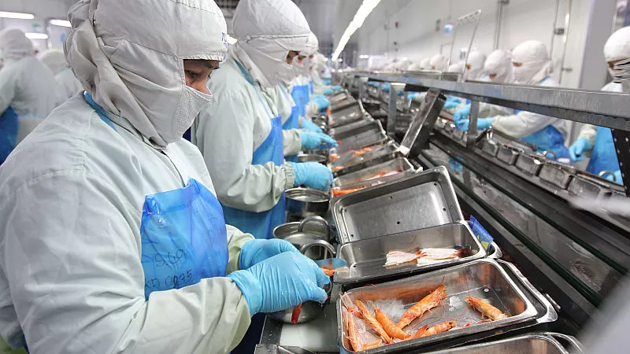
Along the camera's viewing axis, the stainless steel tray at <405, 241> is 1107 mm out.
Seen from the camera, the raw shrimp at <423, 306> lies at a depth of 891 mm.
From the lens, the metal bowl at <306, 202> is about 1506 mm away.
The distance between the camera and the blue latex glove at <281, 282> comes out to 827 mm.
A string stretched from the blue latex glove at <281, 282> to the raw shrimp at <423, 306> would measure 278 mm.
